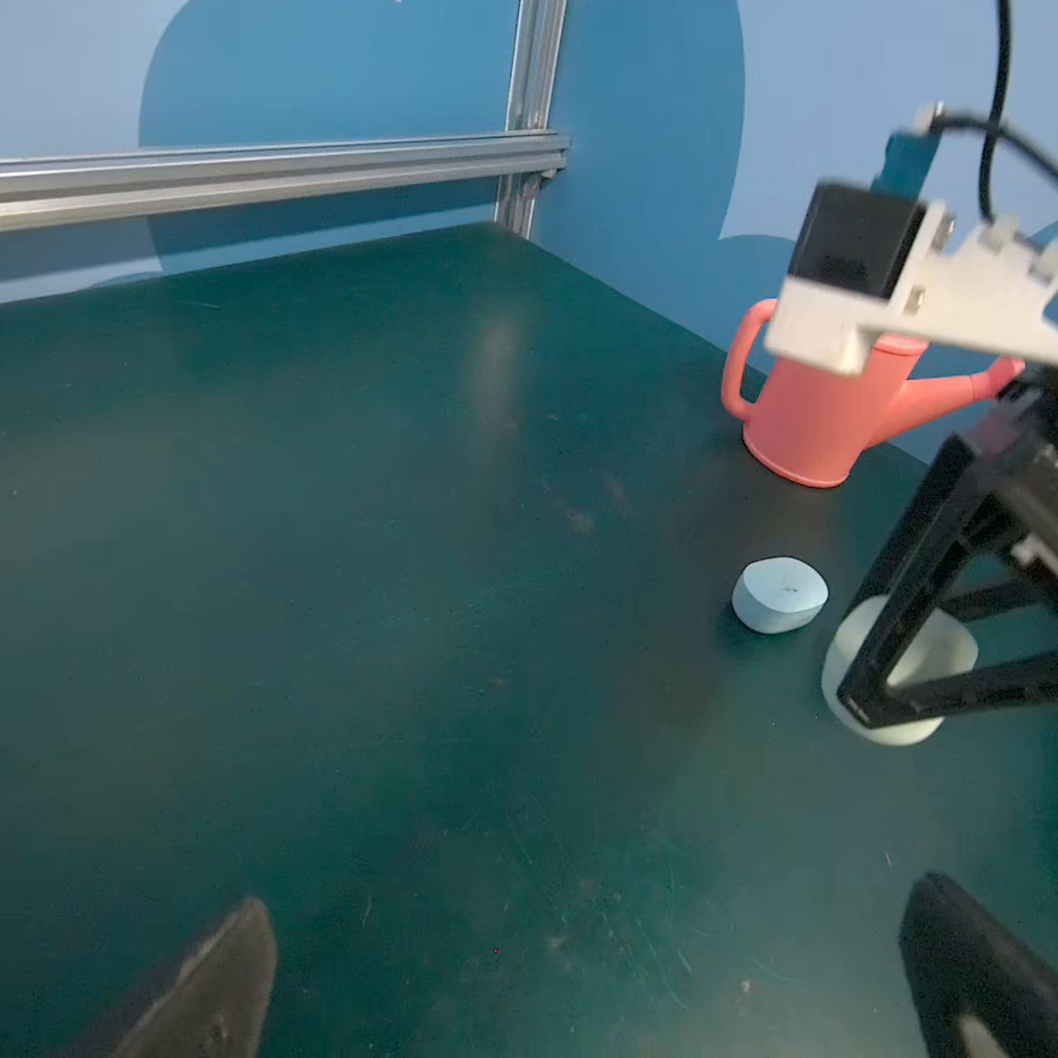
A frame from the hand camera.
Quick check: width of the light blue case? approximately 0.058 m
